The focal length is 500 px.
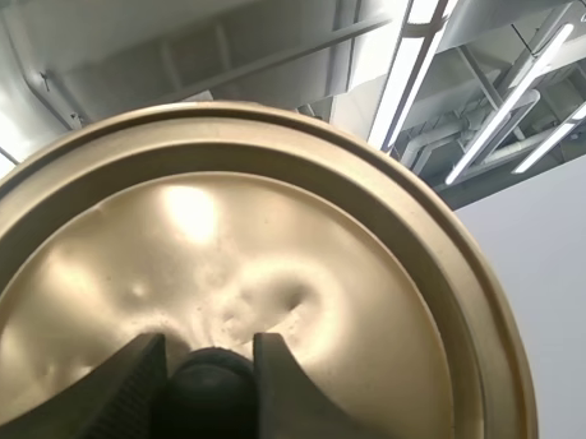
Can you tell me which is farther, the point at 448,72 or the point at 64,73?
the point at 448,72

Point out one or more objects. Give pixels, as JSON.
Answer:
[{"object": "lid", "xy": [227, 245]}]

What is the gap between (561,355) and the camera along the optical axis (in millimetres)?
348

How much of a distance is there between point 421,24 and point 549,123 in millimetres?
2009

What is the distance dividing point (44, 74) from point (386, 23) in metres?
1.14

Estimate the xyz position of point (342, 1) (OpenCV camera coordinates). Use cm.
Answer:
(15.4, -68.6, 158.6)

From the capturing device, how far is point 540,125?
3127 millimetres

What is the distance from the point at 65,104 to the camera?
5.287ft

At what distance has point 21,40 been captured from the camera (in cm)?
141.6

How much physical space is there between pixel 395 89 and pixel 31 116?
1267 mm

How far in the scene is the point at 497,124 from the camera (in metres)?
2.65

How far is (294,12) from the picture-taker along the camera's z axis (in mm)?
1565

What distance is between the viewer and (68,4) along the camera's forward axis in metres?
1.36

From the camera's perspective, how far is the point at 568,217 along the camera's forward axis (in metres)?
0.37

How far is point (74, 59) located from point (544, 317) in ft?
5.00

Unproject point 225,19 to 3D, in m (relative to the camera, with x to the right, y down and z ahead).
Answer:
(-0.208, -0.609, 1.514)

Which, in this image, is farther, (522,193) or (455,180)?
(455,180)
